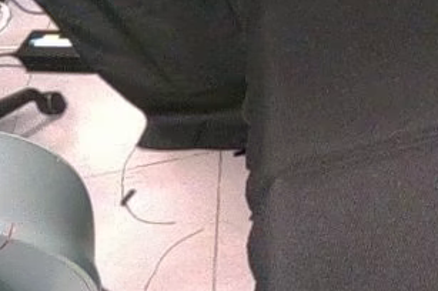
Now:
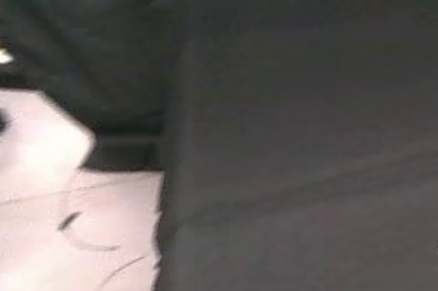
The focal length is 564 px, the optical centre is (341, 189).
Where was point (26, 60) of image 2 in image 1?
[84, 43]
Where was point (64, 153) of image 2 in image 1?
[120, 133]
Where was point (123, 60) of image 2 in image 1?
[178, 39]
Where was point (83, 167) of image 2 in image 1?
[138, 146]
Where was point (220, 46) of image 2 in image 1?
[299, 10]
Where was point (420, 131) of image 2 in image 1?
out of view
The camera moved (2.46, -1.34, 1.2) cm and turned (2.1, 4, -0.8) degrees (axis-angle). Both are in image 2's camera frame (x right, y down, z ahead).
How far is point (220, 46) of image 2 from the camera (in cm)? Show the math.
In image 1: (299, 10)
Lens distortion: small
With the camera's turn undone = (299, 10) rotated by (-2.1, -4, 0.8) degrees = (262, 30)
Disparity in x = 262 − 220 = 42 px
Pixels from centre = 262 − 341 = -79 px
Depth = (focal length × move right − pixels from centre × move ahead) / disparity = (564 × 2.46 − (-79) × 1.2) / 42 = (1387.44 − (-94.8)) / 42 = 1482.24 / 42 = 35.3 cm
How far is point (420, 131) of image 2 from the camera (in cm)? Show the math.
In image 1: out of view, so can't triangulate
Estimated depth ≈ 28.9 cm
